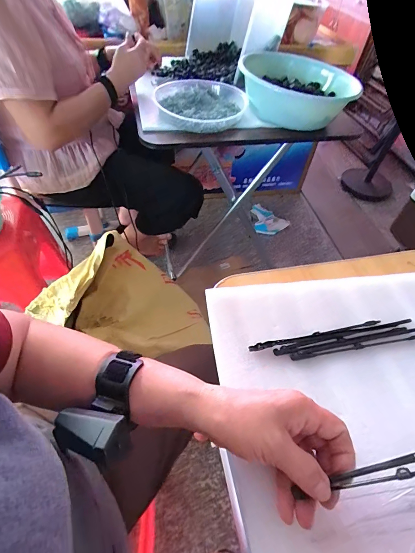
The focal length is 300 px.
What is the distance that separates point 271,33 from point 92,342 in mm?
937

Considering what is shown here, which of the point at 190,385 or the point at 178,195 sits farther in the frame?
the point at 178,195

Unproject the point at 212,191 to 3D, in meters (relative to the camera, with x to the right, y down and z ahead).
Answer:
(0.026, -0.465, 1.622)

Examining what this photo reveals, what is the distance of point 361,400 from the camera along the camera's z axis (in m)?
0.317

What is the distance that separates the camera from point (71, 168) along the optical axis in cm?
87.7

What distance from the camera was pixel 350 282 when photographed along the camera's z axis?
0.399 metres

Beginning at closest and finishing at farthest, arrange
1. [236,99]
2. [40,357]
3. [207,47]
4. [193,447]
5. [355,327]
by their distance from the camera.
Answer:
[40,357] < [355,327] < [236,99] < [193,447] < [207,47]

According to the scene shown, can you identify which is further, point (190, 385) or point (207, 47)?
point (207, 47)

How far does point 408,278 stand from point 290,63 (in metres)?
0.652

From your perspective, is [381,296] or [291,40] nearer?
[381,296]

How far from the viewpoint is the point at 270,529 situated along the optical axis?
0.243 meters

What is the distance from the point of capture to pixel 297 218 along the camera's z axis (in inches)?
64.16

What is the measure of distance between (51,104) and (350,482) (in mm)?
882

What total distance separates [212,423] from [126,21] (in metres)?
1.354

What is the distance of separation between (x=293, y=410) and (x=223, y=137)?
2.143ft

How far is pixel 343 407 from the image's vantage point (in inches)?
12.27

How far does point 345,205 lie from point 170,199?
1.146m

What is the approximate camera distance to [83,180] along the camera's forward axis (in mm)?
856

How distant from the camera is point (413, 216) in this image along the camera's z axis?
127.1 centimetres

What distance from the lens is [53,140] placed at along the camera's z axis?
0.796m

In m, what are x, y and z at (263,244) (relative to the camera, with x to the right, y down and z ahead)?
(0.286, -0.164, 1.520)

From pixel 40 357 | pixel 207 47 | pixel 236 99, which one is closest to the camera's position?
pixel 40 357

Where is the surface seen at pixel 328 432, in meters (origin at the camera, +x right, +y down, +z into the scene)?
(0.099, 0.128, 0.243)
